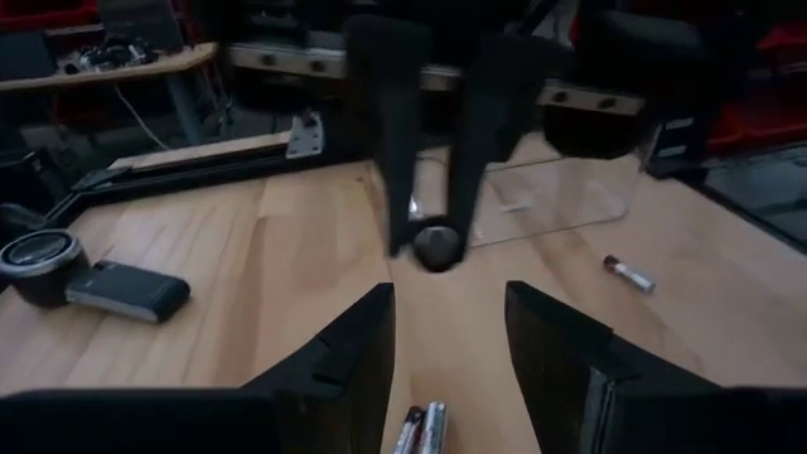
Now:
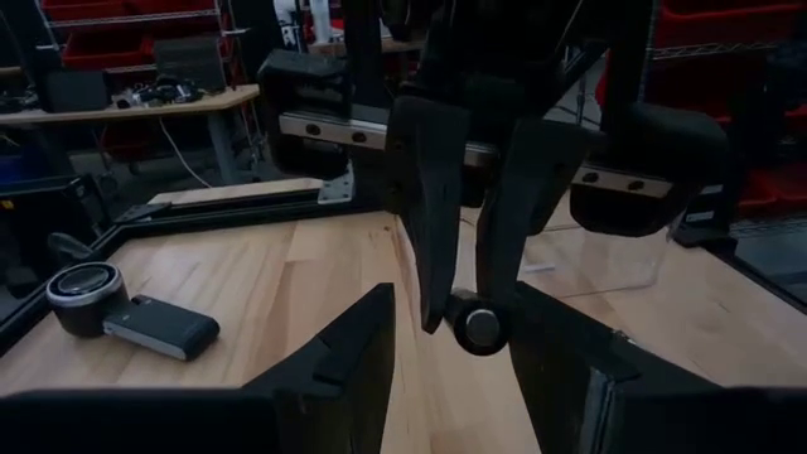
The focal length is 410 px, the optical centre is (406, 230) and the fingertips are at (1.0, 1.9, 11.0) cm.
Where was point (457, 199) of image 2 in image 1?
[418, 124]
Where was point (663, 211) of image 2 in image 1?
[636, 128]
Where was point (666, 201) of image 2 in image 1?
[638, 117]
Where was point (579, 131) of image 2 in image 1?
[543, 42]
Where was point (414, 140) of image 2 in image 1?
[371, 63]
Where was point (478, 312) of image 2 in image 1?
[434, 229]
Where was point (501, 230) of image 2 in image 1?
[464, 154]
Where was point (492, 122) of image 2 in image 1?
[457, 42]
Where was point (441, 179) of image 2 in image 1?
[401, 103]
